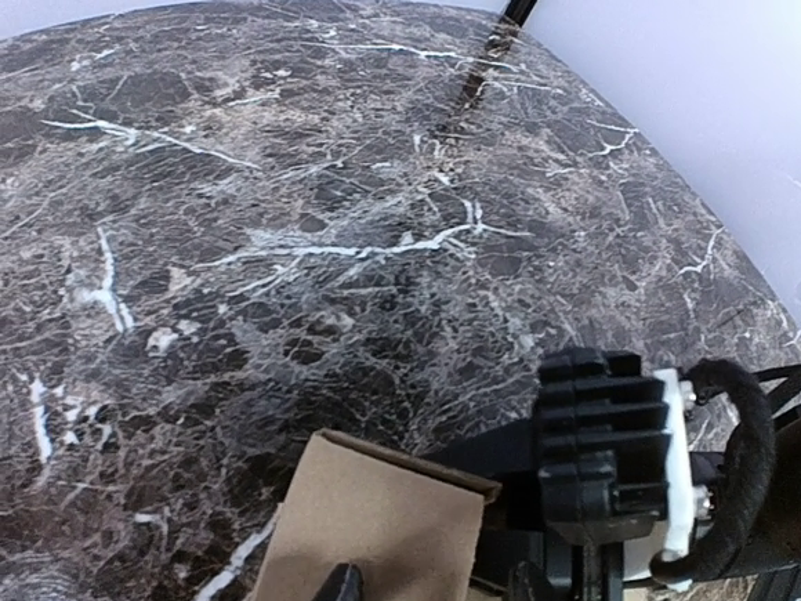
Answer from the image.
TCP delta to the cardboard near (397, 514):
Left 0.011 metres / up 0.001 metres / forward 0.020 metres.
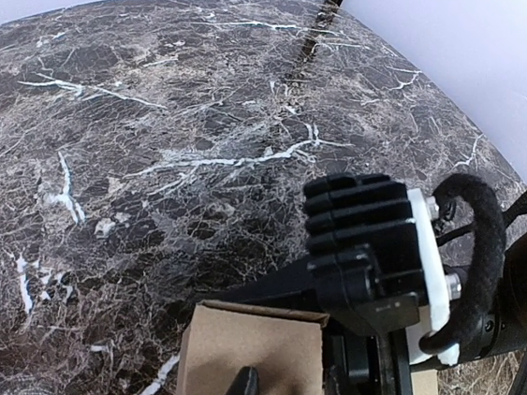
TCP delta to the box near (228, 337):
Left 0.023 metres / up 0.005 metres / forward 0.014 metres.
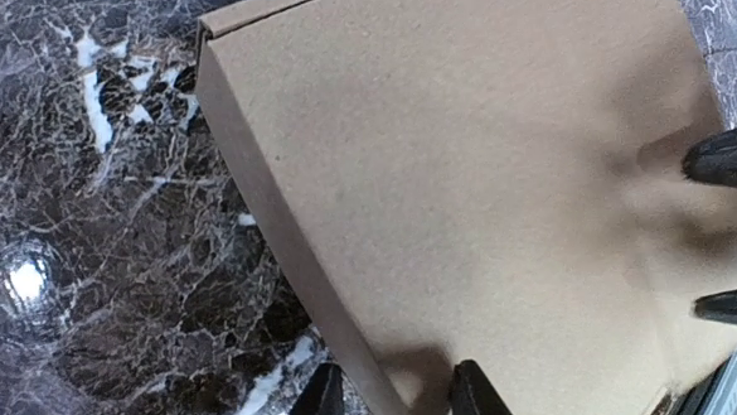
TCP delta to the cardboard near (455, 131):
Right 0.013 metres / up 0.049 metres / forward 0.035 metres.
